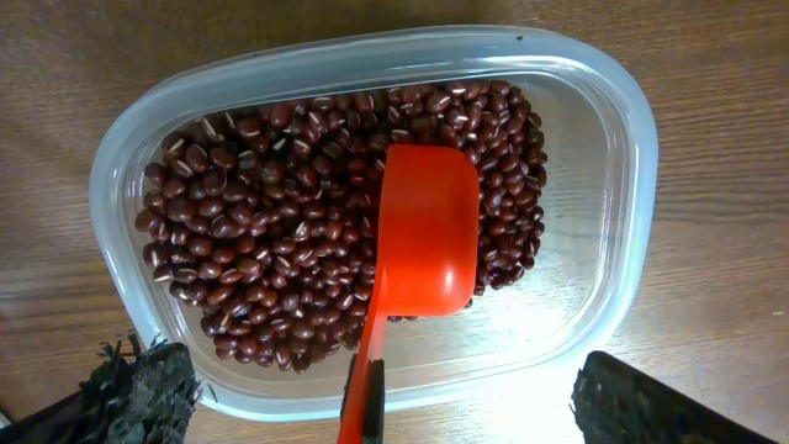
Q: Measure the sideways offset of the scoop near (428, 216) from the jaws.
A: right 1.1 cm
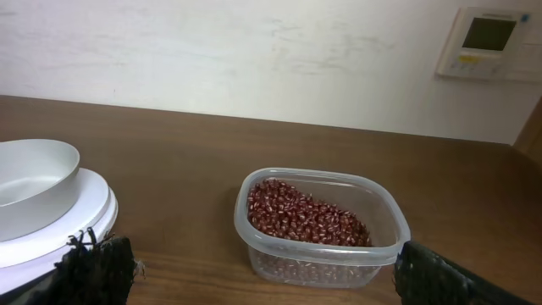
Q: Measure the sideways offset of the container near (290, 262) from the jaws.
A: right 1.9 cm
